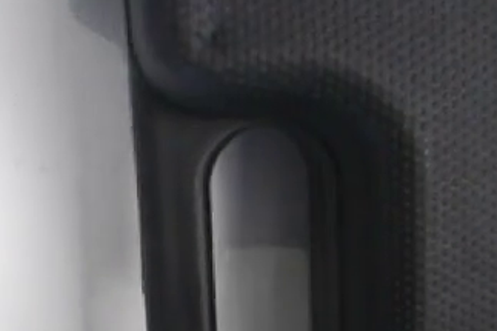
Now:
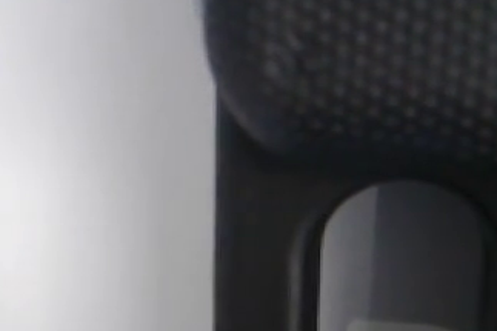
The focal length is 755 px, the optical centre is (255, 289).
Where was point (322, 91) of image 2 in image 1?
moved
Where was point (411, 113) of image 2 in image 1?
moved
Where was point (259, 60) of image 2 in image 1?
moved
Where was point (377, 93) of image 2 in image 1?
moved
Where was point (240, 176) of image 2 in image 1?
moved
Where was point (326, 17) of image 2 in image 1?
moved
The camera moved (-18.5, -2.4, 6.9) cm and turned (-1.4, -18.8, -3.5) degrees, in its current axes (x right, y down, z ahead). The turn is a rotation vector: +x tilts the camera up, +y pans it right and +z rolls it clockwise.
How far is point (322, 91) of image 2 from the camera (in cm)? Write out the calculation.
In image 1: it moved, so can't triangulate
Depth by eye ≈ 8.9 cm
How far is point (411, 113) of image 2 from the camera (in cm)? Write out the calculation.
In image 1: it moved, so can't triangulate
Depth by eye ≈ 8.9 cm
